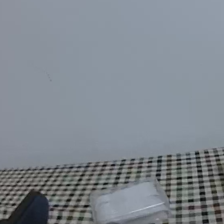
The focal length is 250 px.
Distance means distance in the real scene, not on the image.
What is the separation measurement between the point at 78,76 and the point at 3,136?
0.589 feet

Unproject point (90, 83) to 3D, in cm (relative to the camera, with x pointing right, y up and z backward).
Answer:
(-3.0, 4.1, -34.6)

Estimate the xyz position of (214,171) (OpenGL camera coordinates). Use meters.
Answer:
(0.127, -0.075, -0.284)

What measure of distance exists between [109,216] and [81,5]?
263mm

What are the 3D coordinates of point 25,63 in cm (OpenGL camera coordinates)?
(-13.1, 7.3, -35.5)

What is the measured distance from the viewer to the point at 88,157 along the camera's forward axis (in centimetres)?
38.3

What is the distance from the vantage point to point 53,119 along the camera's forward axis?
375 millimetres

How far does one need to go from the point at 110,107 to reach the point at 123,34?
0.343 ft

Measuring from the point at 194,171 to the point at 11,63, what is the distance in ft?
1.014

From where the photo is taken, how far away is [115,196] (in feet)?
0.807

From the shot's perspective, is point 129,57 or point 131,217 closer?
point 131,217

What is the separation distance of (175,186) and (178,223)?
63mm

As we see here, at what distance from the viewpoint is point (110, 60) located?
331mm

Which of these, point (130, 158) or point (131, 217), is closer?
point (131, 217)

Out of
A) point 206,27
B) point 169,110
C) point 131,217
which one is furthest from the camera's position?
point 169,110

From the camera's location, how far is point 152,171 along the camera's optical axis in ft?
1.036

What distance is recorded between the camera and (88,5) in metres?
0.312

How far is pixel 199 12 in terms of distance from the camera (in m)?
0.289

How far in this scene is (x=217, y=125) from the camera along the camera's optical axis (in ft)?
1.086

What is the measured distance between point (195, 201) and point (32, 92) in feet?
0.903

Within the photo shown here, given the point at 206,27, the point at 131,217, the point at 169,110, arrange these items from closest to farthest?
the point at 131,217 → the point at 206,27 → the point at 169,110

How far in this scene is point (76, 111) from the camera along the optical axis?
1.194 feet

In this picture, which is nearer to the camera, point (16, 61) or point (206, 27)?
point (206, 27)
